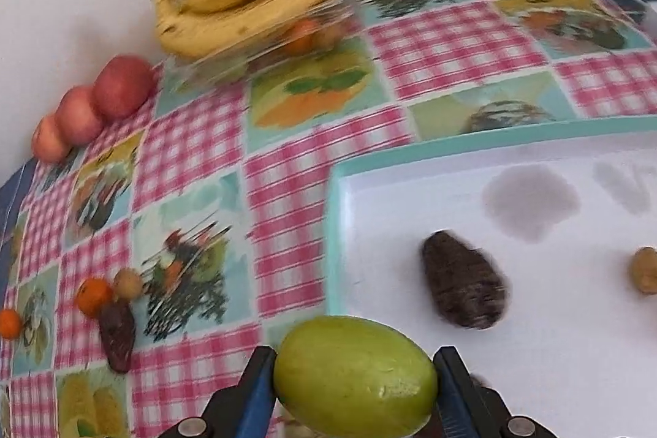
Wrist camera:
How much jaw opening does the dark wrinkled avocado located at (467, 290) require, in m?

That'd be about 0.033 metres.

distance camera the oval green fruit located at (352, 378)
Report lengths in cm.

About 9.9 centimetres.

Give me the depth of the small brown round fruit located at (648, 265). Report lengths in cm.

Estimated at 15.3 centimetres.

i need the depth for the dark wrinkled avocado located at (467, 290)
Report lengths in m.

Approximately 0.165 metres.

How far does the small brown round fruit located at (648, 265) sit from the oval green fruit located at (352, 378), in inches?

Roughly 6.6 inches in a straight line.

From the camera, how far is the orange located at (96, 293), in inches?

Around 10.0 inches.

